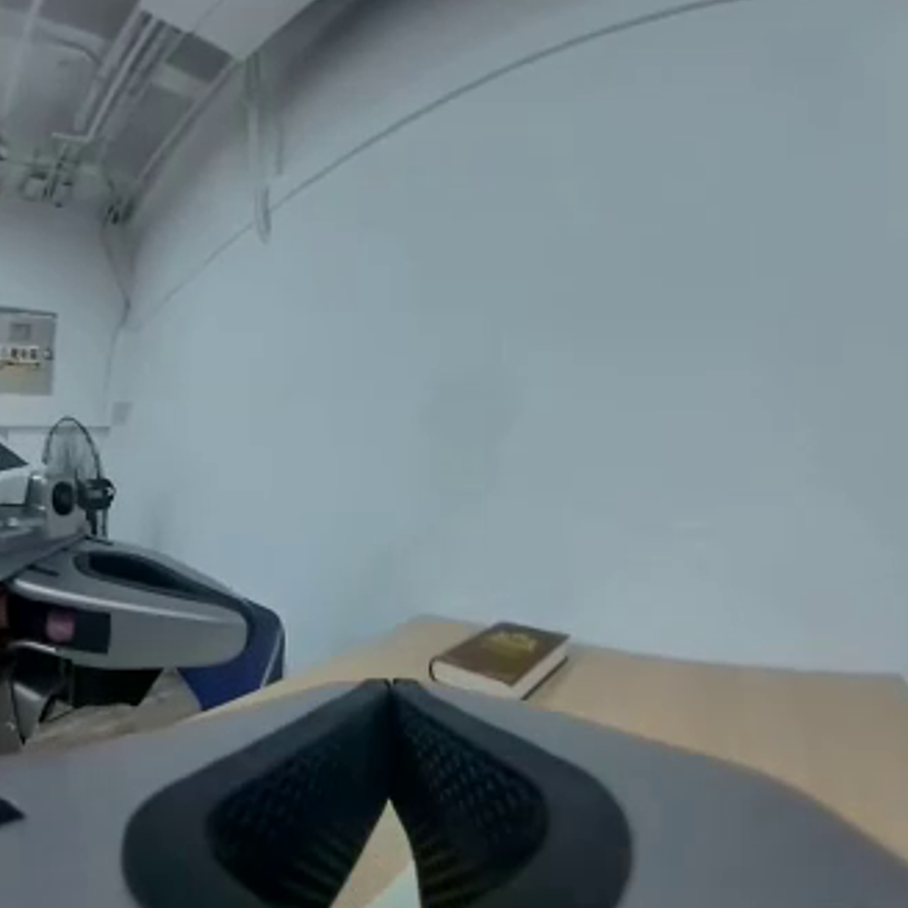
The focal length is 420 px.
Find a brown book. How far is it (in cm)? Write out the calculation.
Location: (502, 660)
Endpoints: (449, 649), (553, 667)
Size in the image = √((553 - 449)² + (667 - 649)²) = 106 px
Actual size ≈ 17.9 cm
Depth = focal length · actual size / size in the image = 420 · 17.9 / 106 = 70.9 cm
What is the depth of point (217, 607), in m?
0.182
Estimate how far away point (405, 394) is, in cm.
105.1
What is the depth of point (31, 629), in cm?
14.1
